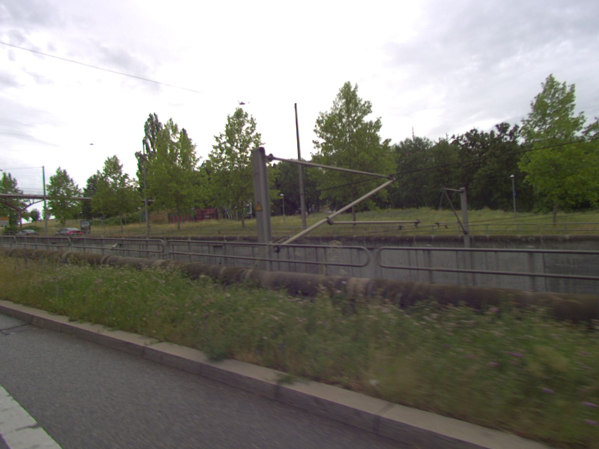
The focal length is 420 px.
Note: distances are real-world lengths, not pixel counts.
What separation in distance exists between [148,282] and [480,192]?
49767mm

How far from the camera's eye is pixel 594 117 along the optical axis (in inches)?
1028

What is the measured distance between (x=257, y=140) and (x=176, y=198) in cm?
1542

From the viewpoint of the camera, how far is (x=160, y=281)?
23.8 feet

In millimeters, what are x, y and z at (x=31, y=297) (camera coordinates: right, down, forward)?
(-5020, 1325, 7979)

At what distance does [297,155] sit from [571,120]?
810 inches

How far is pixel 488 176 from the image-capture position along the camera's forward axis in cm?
4974

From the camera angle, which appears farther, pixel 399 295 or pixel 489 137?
pixel 489 137

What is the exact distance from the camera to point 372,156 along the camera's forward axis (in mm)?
33517

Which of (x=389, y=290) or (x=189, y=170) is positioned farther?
(x=189, y=170)

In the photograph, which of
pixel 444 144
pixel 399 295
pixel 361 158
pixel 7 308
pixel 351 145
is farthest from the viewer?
pixel 444 144

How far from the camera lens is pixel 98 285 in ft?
25.5

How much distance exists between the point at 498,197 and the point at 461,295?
118ft

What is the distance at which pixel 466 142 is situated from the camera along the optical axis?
57.0m

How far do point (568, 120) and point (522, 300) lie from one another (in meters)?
16.5

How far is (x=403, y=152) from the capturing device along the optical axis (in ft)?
226

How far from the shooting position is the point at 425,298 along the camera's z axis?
18.4 metres

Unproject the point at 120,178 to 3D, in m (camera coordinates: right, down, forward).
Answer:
(-26.26, -6.62, 62.36)

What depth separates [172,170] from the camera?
51290mm

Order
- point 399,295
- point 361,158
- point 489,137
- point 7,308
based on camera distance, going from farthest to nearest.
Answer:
point 489,137
point 361,158
point 399,295
point 7,308

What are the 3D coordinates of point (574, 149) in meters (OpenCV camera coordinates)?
(16.50, -4.38, 25.07)

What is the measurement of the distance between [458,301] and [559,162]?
1340 centimetres
